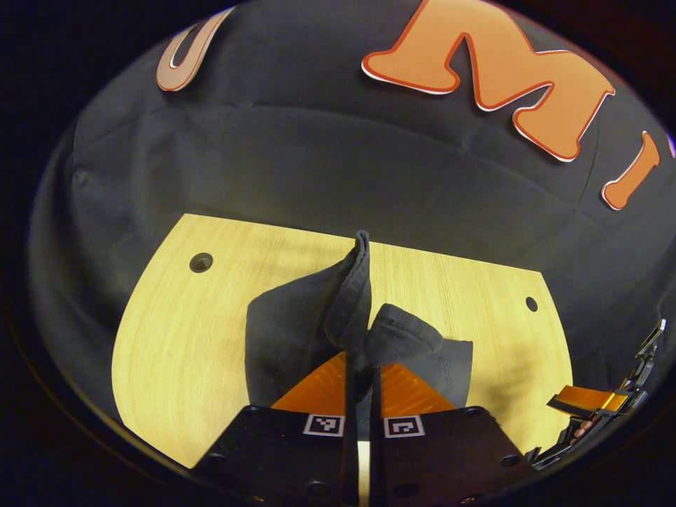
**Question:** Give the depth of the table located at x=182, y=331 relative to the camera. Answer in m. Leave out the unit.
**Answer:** 0.326

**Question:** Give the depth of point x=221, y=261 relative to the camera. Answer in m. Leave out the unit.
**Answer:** 0.438

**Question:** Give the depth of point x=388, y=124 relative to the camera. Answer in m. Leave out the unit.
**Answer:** 0.258

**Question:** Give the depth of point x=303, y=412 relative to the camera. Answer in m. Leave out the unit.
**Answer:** 0.070

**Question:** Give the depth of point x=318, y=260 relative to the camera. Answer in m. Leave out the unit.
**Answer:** 0.475

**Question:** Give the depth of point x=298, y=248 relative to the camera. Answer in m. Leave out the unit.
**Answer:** 0.484

